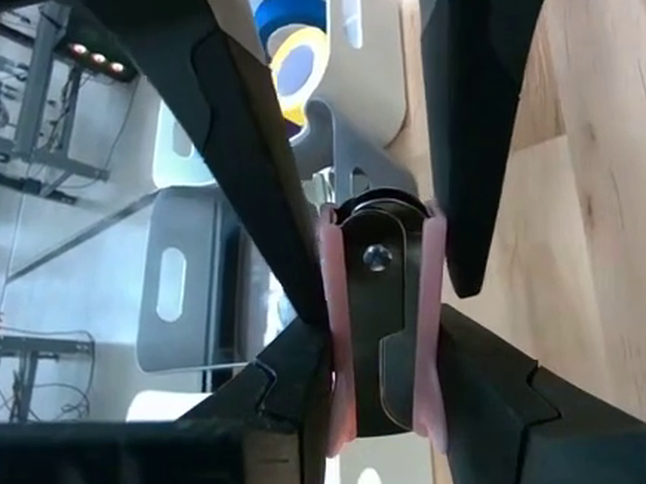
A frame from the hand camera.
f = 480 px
Is the spot at pixel (545,318) further back in the scene than the spot at pixel (131,234)?
No.
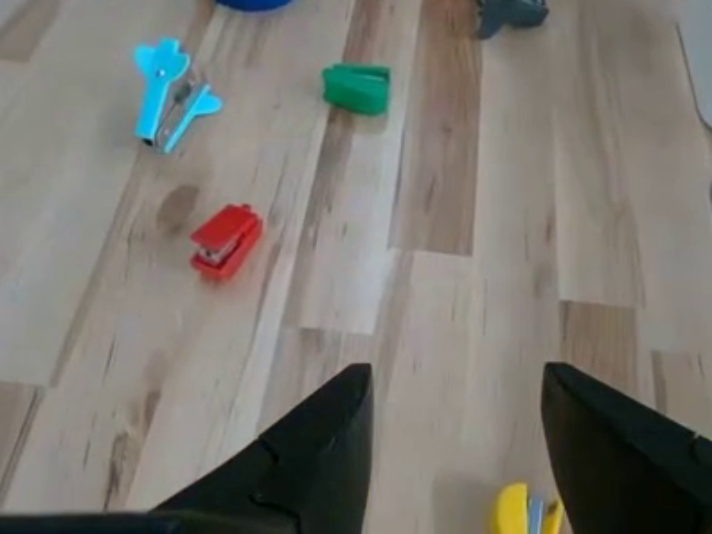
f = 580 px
Is the spot at pixel (11,387) further back in the scene than the spot at pixel (180,146)?
No.
